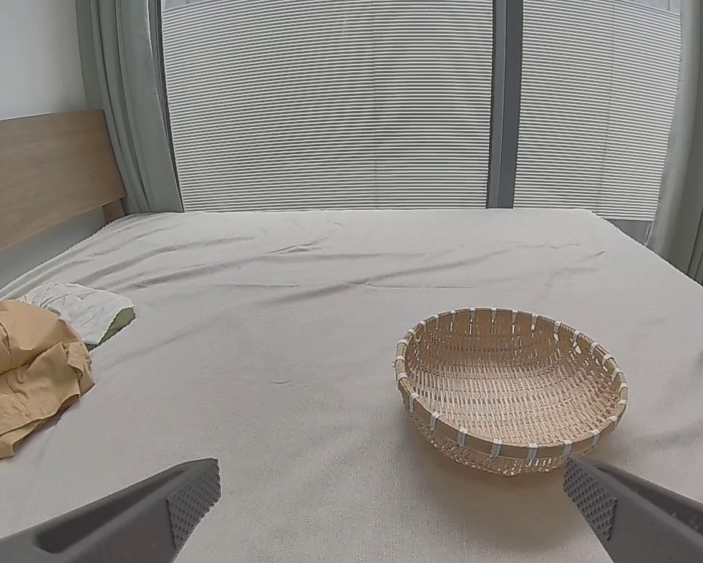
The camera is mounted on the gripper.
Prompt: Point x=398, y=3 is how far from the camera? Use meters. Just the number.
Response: 1.20

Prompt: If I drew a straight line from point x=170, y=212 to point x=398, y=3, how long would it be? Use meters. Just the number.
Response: 1.27

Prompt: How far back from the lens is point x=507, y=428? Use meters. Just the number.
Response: 0.41

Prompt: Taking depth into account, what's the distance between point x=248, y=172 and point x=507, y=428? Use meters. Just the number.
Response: 1.43

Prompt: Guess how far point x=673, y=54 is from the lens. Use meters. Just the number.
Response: 0.98

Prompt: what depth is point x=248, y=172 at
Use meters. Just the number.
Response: 1.53

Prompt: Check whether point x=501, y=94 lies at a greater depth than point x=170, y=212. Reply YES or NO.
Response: NO

